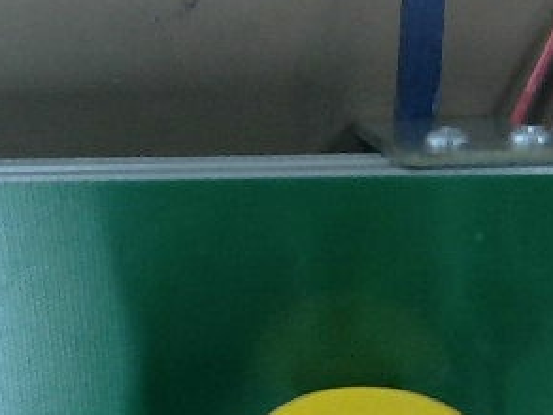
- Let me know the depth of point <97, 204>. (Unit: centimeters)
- Point <97, 204> sits about 15.2 cm away.
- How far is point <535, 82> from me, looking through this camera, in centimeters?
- Approximately 21.2 cm.
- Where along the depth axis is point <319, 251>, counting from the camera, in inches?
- Depth: 6.1 in.
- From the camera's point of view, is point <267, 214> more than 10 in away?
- No.
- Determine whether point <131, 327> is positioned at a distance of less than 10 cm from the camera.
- No.
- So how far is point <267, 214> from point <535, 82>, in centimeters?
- Looks like 9.1 cm.
